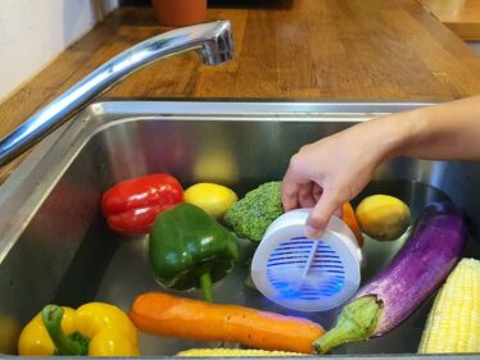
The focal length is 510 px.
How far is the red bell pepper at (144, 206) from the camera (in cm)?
76.9
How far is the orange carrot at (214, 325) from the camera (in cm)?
60.4
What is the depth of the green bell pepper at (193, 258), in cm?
67.8
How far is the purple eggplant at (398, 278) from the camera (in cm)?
62.8
